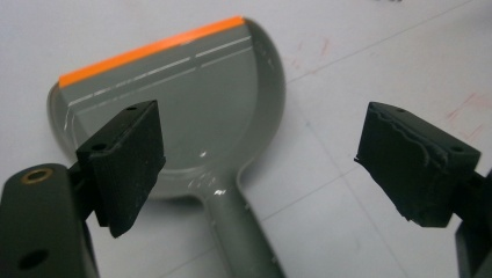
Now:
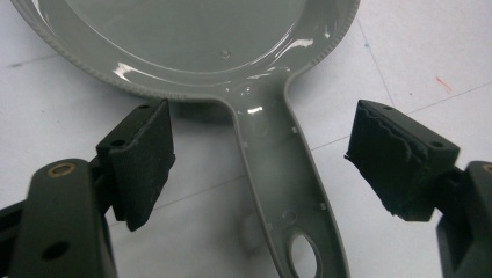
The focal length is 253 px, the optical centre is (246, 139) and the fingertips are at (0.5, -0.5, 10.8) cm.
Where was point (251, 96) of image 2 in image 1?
[216, 184]
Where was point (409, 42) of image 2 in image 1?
[341, 115]
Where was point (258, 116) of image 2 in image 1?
[224, 197]
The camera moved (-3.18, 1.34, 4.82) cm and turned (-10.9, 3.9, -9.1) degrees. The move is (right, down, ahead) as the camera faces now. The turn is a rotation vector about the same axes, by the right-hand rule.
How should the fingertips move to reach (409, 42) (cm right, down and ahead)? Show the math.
In image 1: (341, 115)
Lens distortion: small
Corrected for the turn = (341, 115) rotated by (10.9, -3.9, 9.1) degrees = (331, 81)
Shift in x = 331 - 409 = -78 px
Pixels from centre = 331 - 246 = 85 px
Depth = (focal length · move right - pixels from centre · move ahead) / shift = (253 · (-3.18) - 85 · 4.82) / (-78) = (-804.54 - 409.7) / (-78) = -1214.24 / (-78) = 15.6 cm
Right of the camera ≈ 10.2 cm
Down from the camera ≈ -6.1 cm
Offset = (right, down, depth) - fingertips = (10.2, -6.1, 15.6) - (0.5, -0.5, 10.8) = (9.7, -5.6, 4.8) cm
Is that point where the fingertips would close? no
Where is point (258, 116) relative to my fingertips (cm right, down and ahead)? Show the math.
In image 1: (224, 197)
Lens distortion: small
Corrected for the turn = (224, 197) rotated by (10.9, -3.9, 9.1) degrees = (202, 143)
Shift in x = 202 - 258 = -56 px
Pixels from centre = 202 - 246 = -44 px
Depth = (focal length · move right - pixels from centre · move ahead) / shift = (253 · (-3.18) - (-44) · 4.82) / (-56) = (-804.54 - (-212.08)) / (-56) = -592.46 / (-56) = 10.6 cm
Right of the camera = (x - centre x) · depth / focal length = (258 - 246) · 10.6 / 253 = 0.5 cm
Down from the camera = (y - centre y) · depth / focal length = (116 - 139) · 10.6 / 253 = -1.0 cm
Offset = (right, down, depth) - fingertips = (0.5, -1.0, 10.6) - (0.5, -0.5, 10.8) = (0.0, -0.5, -0.2) cm
Is that point where the fingertips would close? yes
